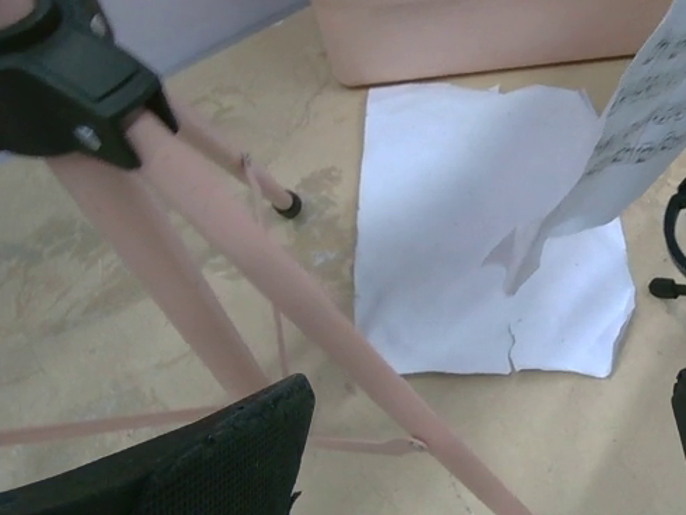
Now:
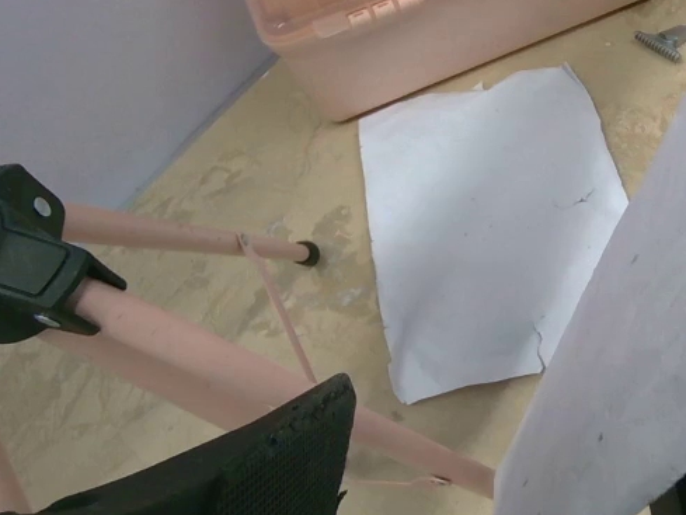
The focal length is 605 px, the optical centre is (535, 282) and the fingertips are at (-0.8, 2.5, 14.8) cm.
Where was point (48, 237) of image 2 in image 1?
[118, 47]
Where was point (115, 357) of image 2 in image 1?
[121, 217]
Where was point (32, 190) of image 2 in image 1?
[93, 4]
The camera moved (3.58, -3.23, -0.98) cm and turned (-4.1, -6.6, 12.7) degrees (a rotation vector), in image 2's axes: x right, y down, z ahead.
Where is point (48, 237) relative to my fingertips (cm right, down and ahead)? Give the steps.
Match in image 1: (118, 47)
Lens distortion: small
With the camera's turn undone = (118, 47) rotated by (4.1, 6.6, -12.7) degrees = (162, 102)
Shift in y = 102 − 237 = -135 px
Pixels from centre = 102 − 282 = -180 px
Depth = (focal length × move down − pixels from centre × move ahead) / shift = (605 × (-3.23) − (-180) × (-0.98)) / (-135) = (-1954.15 − 176.4) / (-135) = -2130.55 / (-135) = 15.8 cm
Right of the camera ≈ -12.9 cm
Down from the camera ≈ -1.2 cm
Offset = (right, down, depth) − fingertips = (-12.9, -1.2, 15.8) − (-0.8, 2.5, 14.8) = (-12.1, -3.7, 1.0) cm
Between the fingers? no
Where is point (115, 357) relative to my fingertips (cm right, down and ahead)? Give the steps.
Match in image 1: (121, 217)
Lens distortion: small
With the camera's turn undone = (121, 217) rotated by (4.1, 6.6, -12.7) degrees = (206, 259)
Shift in y = 259 − 357 = -98 px
Pixels from centre = 259 − 282 = -23 px
Depth = (focal length × move down − pixels from centre × move ahead) / shift = (605 × (-3.23) − (-23) × (-0.98)) / (-98) = (-1954.15 − 22.54) / (-98) = -1976.69 / (-98) = 20.2 cm
Right of the camera = (x − centre x) × depth / focal length = (115 − 535) × 20.2 / 605 = -14.0 cm
Down from the camera = (y − centre y) × depth / focal length = (357 − 282) × 20.2 / 605 = 2.5 cm
Offset = (right, down, depth) − fingertips = (-14.0, 2.5, 20.2) − (-0.8, 2.5, 14.8) = (-13.2, 0.0, 5.4) cm
Between the fingers? no
